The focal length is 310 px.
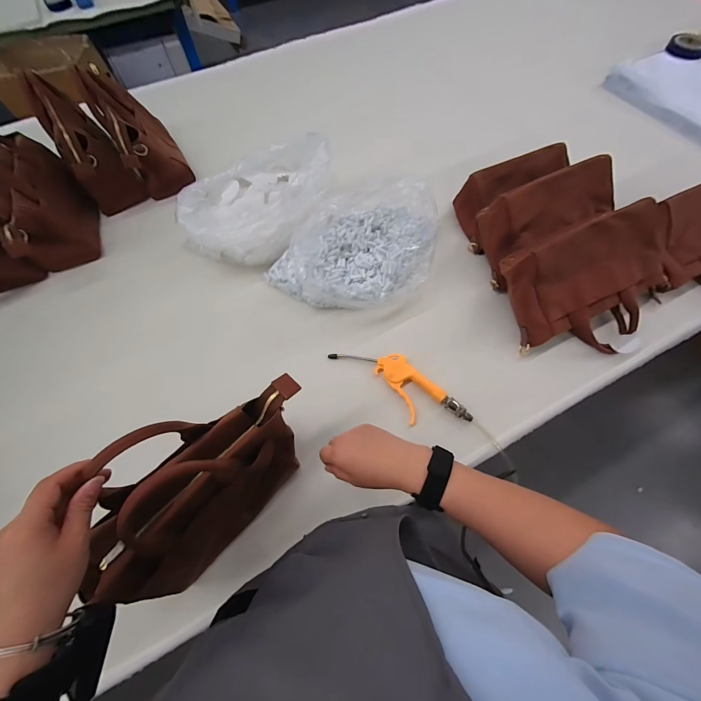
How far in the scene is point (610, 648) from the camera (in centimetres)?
18.9

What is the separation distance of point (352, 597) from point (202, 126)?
3.904 feet

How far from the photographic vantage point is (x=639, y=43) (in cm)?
104.5

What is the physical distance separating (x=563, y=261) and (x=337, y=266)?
418mm

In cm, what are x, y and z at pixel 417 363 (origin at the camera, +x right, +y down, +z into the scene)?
(13.2, 2.6, 60.8)

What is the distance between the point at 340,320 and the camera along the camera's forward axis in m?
0.64

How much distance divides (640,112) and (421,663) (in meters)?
1.39

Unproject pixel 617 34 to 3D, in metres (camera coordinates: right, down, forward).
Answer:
(0.948, -1.123, 1.101)

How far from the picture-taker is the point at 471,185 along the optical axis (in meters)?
0.68

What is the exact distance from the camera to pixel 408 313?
629mm

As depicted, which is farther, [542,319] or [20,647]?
[542,319]

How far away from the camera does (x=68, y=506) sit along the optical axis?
29.1 cm

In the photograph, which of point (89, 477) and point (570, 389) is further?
point (570, 389)

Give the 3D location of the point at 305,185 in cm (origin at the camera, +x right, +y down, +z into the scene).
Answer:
(-9.3, -33.7, 63.3)

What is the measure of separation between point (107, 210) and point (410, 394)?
89.2 cm

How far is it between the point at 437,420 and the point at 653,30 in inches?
64.15

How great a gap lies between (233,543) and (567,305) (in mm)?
711

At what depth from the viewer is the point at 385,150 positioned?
4.054 ft

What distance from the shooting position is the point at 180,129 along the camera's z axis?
2.985ft

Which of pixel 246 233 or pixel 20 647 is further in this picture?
pixel 246 233

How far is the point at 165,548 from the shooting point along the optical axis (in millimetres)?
354

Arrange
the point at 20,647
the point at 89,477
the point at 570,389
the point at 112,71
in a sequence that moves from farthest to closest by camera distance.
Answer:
the point at 112,71 → the point at 570,389 → the point at 89,477 → the point at 20,647

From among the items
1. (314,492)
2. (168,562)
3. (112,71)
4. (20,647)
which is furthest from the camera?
(112,71)
